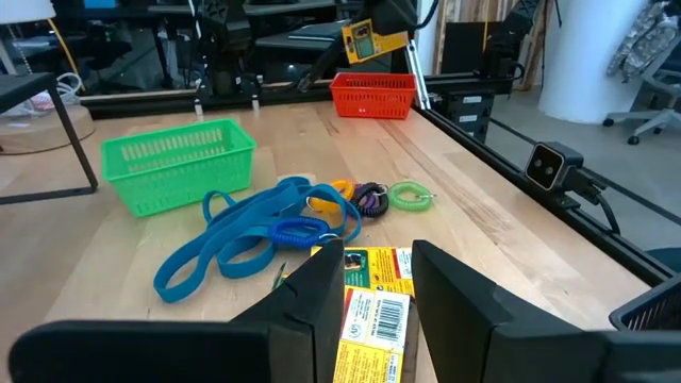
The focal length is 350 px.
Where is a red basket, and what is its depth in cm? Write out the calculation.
Position in the image: (372, 95)
Edges: (332, 94), (413, 96)
Apparent size = √((413 − 332)² + (96 − 94)²) = 81 px
Actual size ≈ 13.8 cm
Distance = focal length × actual size ÷ apparent size = 350 × 13.8 ÷ 81 = 59.6 cm
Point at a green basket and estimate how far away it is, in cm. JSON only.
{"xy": [147, 161], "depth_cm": 40.4}
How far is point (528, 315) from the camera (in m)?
0.062
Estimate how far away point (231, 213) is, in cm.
31.9
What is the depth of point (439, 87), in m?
0.744
